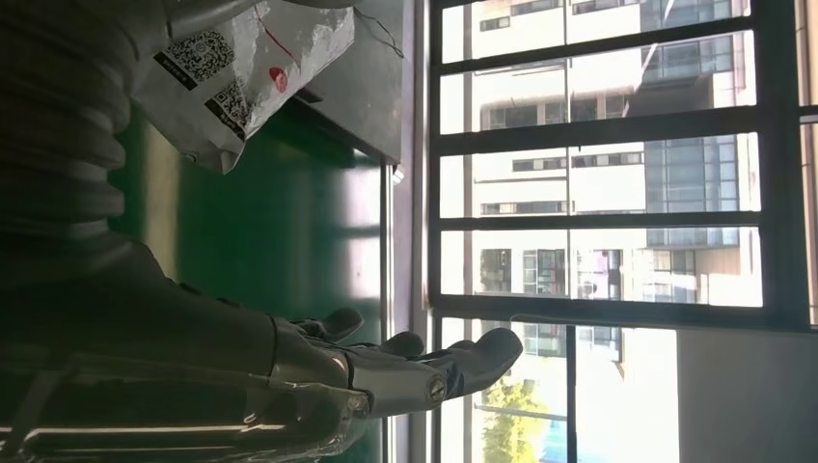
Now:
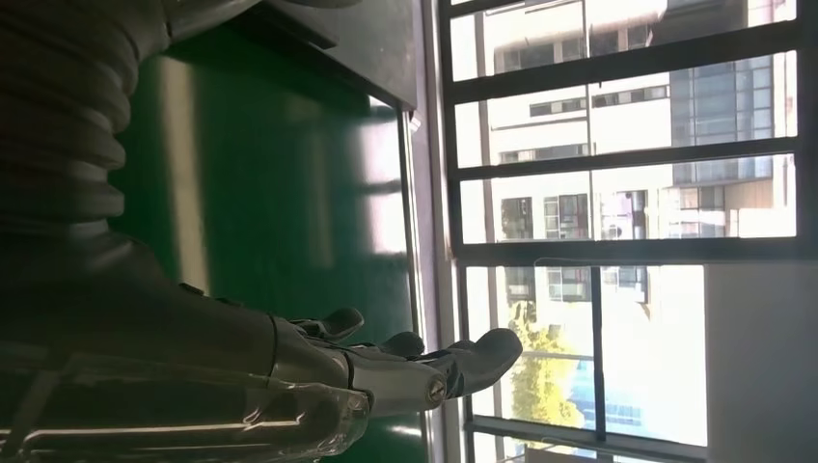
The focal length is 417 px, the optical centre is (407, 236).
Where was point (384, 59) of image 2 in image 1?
[370, 114]
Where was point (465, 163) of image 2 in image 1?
[447, 213]
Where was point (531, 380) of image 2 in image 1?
[504, 437]
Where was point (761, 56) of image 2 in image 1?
[726, 134]
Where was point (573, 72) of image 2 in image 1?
[554, 135]
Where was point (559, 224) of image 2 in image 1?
[537, 277]
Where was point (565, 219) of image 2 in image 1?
[543, 273]
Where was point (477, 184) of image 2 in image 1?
[457, 234]
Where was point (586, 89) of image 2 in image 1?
[566, 150]
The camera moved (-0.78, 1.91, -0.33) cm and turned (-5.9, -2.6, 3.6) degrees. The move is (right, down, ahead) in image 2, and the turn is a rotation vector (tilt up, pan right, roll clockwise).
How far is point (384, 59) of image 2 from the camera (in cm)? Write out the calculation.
Same point in image 1: (370, 114)
Lens distortion: small
Without the rotation = (370, 114) rotated by (5.9, 2.6, -3.6) degrees = (379, 68)
Shift in y = 68 - 59 = 9 px, too small to triangulate
Depth ~ 77.2 cm
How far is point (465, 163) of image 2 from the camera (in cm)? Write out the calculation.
Same point in image 1: (447, 213)
Lens distortion: small
Without the rotation = (447, 213) rotated by (5.9, 2.6, -3.6) degrees = (464, 166)
Shift in y = 166 - 163 = 3 px, too small to triangulate
Depth ~ 273.9 cm
